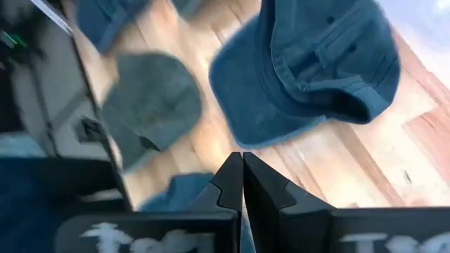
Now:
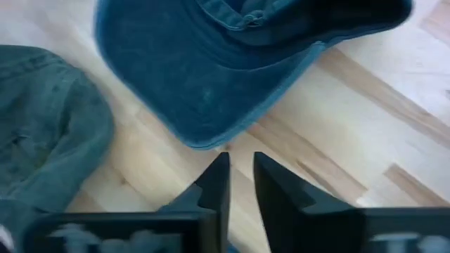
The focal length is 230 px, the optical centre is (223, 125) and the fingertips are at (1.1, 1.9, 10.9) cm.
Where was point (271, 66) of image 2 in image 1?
[299, 118]
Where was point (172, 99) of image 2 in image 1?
[238, 114]
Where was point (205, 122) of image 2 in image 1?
[251, 134]
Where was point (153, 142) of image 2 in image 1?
[218, 134]
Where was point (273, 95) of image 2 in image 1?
[292, 134]
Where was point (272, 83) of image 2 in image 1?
[295, 127]
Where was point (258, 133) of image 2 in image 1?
[280, 151]
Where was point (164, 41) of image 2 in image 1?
[246, 79]
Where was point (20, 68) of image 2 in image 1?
[161, 65]
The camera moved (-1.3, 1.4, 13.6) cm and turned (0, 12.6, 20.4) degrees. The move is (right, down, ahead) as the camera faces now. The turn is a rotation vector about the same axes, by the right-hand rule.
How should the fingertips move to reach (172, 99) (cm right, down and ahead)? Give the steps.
Match in image 1: (238, 114)
Lens distortion: small, but there's too little parallax to triangulate reliably
Depth by eye: about 22.1 cm
Right of the camera = (x - centre x) * depth / focal length = (172 - 223) * 22.1 / 230 = -4.9 cm
Down from the camera = (y - centre y) * depth / focal length = (99 - 125) * 22.1 / 230 = -2.5 cm
Offset = (right, down, depth) - fingertips = (-4.9, -2.5, 22.1) - (1.1, 1.9, 10.9) = (-6.0, -4.4, 11.2) cm
If I closed now, would that point be between the fingertips? no
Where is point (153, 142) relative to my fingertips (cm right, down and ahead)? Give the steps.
Match in image 1: (218, 134)
Lens distortion: small
Corrected for the turn = (218, 134) rotated by (0, -12.6, -20.4) degrees = (171, 145)
Parallax in x = 171 - 153 = 18 px
Pixels from centre = 171 - 223 = -52 px
Depth = (focal length * move right - pixels from centre * move ahead) / parallax = (230 * (-1.3) - (-52) * 13.6) / 18 = (-299 - (-707.2)) / 18 = 408.2 / 18 = 22.7 cm
Right of the camera = (x - centre x) * depth / focal length = (153 - 223) * 22.7 / 230 = -6.9 cm
Down from the camera = (y - centre y) * depth / focal length = (142 - 125) * 22.7 / 230 = 1.7 cm
Offset = (right, down, depth) - fingertips = (-6.9, 1.7, 22.7) - (1.1, 1.9, 10.9) = (-8.0, -0.2, 11.8) cm
If I closed now, would that point be between the fingertips? no
